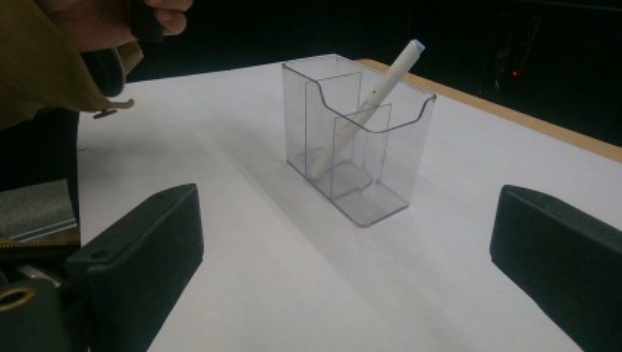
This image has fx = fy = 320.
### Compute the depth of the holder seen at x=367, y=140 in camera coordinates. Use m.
The camera is 0.216 metres from the holder seen at x=367, y=140.

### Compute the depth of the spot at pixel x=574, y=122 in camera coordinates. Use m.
The camera is 1.605 metres from the spot at pixel x=574, y=122.

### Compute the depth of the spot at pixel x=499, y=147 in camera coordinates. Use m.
The camera is 0.383 metres from the spot at pixel x=499, y=147.

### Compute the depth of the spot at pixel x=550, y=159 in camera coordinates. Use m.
The camera is 0.361 metres from the spot at pixel x=550, y=159.

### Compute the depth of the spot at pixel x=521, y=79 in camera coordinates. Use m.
The camera is 1.888 metres from the spot at pixel x=521, y=79.

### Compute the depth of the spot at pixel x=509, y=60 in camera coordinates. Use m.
The camera is 1.929 metres from the spot at pixel x=509, y=60.

